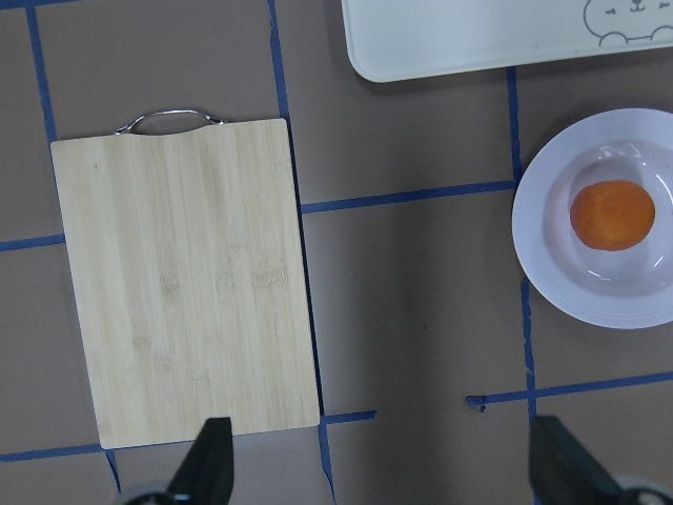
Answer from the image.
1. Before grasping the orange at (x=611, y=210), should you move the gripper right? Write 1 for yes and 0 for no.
1
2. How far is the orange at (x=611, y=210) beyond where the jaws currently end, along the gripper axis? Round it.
The orange at (x=611, y=210): 32cm.
